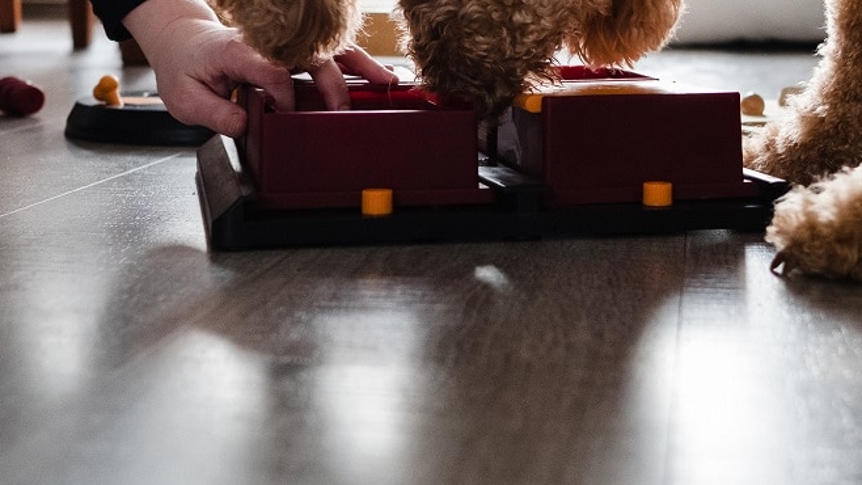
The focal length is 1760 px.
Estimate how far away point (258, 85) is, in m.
0.98
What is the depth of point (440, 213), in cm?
95.2
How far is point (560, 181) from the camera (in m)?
0.97
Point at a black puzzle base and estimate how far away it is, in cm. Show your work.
Position in the image: (447, 220)
Edge pixels: (201, 205), (767, 215)
Size in pixels = sqrt((767 - 201)**2 + (215 - 205)**2) = 566 px
True size ~ 30.9 cm
Distance = focal length * true size / size in pixels = 1760 * 30.9 / 566 = 96.1 cm
